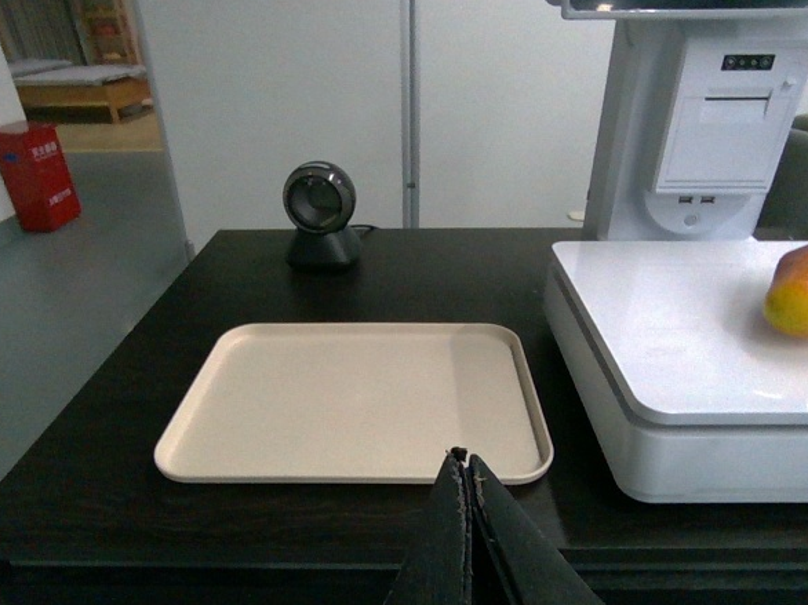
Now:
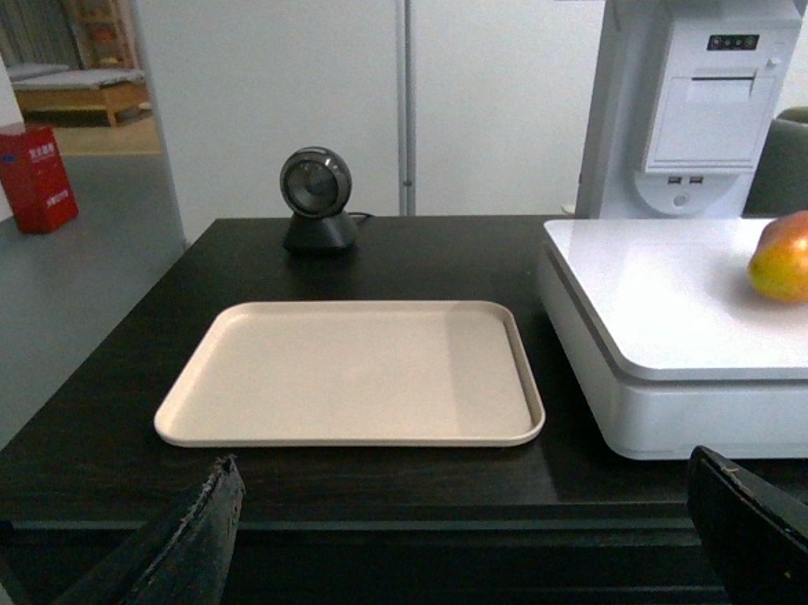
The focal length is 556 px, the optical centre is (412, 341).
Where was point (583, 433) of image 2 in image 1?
[592, 470]
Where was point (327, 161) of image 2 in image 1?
[331, 177]
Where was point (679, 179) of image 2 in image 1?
[690, 199]
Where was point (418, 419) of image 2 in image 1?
[423, 453]
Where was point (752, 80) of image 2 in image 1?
[766, 101]
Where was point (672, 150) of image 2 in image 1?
[683, 171]
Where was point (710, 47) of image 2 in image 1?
[725, 67]
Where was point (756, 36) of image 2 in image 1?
[772, 56]
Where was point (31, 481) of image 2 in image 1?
[29, 518]
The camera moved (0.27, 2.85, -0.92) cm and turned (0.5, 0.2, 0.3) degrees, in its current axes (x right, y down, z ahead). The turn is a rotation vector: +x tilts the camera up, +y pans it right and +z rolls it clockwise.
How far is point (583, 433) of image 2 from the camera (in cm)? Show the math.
Same point in image 1: (592, 470)
Lens distortion: small
With the camera's turn undone = (592, 470) rotated by (-0.5, -0.2, -0.3) degrees = (591, 474)
Shift in y = 474 - 433 = 41 px
Pixels from centre = 474 - 341 = 133 px
Depth = (focal length · move down - pixels from centre · move ahead) / shift = (556 · 2.85 - 133 · (-0.92)) / 41 = (1584.6 - (-122.36)) / 41 = 1706.96 / 41 = 41.6 cm
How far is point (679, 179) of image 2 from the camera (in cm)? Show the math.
Same point in image 1: (690, 199)
Lens distortion: small
With the camera's turn undone = (690, 199) rotated by (-0.5, -0.2, -0.3) degrees = (686, 203)
Shift in y = 203 - 179 = 24 px
Pixels from centre = 203 - 341 = -138 px
Depth = (focal length · move down - pixels from centre · move ahead) / shift = (556 · 2.85 - (-138) · (-0.92)) / 24 = (1584.6 - 126.96) / 24 = 1457.64 / 24 = 60.7 cm
